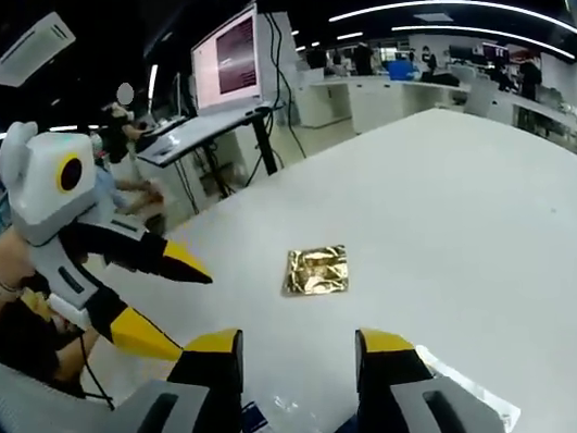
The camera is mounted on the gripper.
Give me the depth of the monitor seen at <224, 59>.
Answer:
43.4 cm from the camera.
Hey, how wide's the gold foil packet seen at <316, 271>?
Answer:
Close to 6.3 cm.
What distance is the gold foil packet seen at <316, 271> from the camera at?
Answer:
Looks like 23.2 cm.
